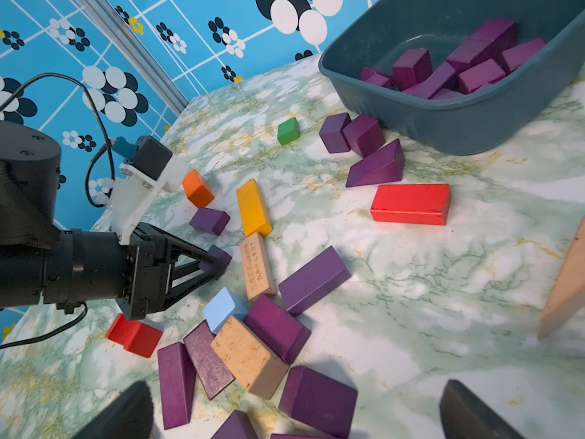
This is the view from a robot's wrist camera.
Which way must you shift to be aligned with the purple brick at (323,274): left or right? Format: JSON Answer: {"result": "right"}
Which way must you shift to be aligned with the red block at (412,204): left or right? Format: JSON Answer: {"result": "right"}
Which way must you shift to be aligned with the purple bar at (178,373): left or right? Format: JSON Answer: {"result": "left"}
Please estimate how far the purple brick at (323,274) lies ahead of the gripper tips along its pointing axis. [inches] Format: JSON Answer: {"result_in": 5.7}
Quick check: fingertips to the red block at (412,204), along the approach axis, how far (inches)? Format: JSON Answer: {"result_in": 6.5}
